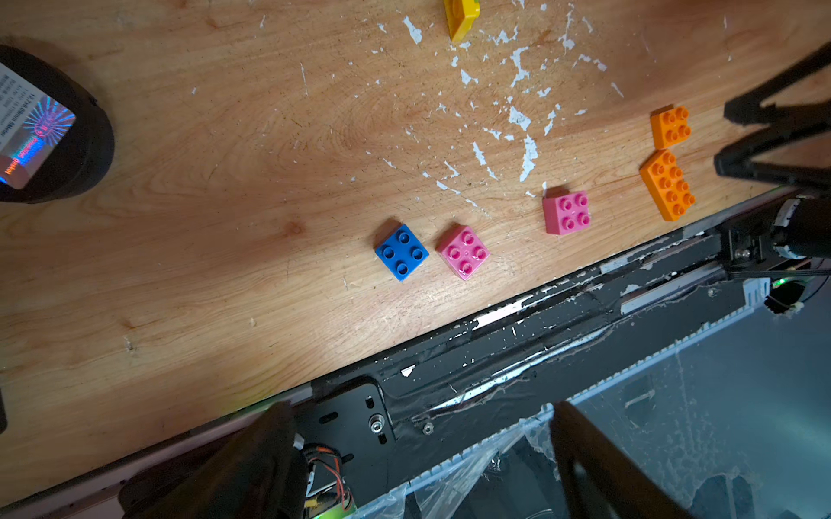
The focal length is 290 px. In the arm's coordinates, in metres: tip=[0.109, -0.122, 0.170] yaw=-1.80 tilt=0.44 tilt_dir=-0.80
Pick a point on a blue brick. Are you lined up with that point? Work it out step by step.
Blue brick: at (401, 251)
Where the gripper would land: (374, 295)
Gap right in the picture ≈ 0.020 m
Gap up in the picture ≈ 0.037 m
Picture right, in the arm's axes = (cos(yaw), sin(yaw)) = (cos(-1.80), sin(-1.80)) = (-0.227, -0.974)
Picture up, in the arm's axes = (-sin(yaw), cos(yaw)) = (0.974, -0.227)
Move = gap right × picture right + gap up × picture up = 0.020 × (-0.227, -0.974) + 0.037 × (0.974, -0.227) = (0.031, -0.028) m
Target = tip + move = (0.109, -0.122) + (0.031, -0.028) = (0.140, -0.150) m
Length of the move = √(0.031² + (-0.028)²) = 0.042 m
Lined up (within 0.02 m)? 0.042 ≥ 0.02, so no
